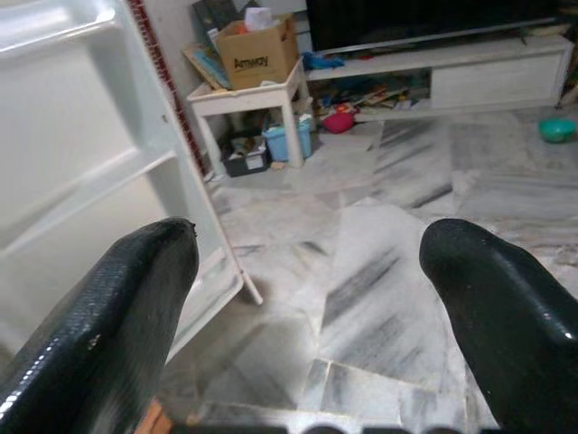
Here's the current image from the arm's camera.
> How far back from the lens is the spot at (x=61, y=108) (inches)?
Approximately 19.8 inches
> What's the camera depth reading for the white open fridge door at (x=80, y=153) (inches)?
Approximately 21.3 inches
